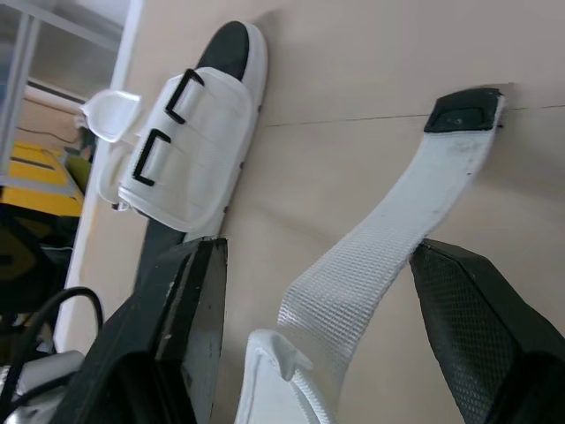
Q1. With the gripper opened to 0.99 centimeters, will the black buckle @ (x=468, y=109) fit between the fingers? (yes/no)
A1. No

Q2. Report the depth value at the black buckle @ (x=468, y=109). No need to be exact. Tell me briefly.
A2. Approximately 13 centimeters.

